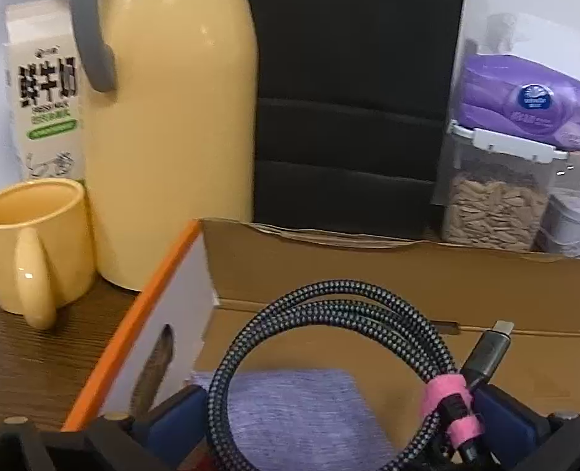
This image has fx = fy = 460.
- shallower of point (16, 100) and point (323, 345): point (323, 345)
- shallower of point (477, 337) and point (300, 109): point (477, 337)
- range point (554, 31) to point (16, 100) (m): 0.539
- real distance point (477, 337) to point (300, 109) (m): 0.260
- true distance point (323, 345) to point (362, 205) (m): 0.190
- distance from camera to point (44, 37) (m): 0.355
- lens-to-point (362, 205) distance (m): 0.454
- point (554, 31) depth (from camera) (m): 0.399
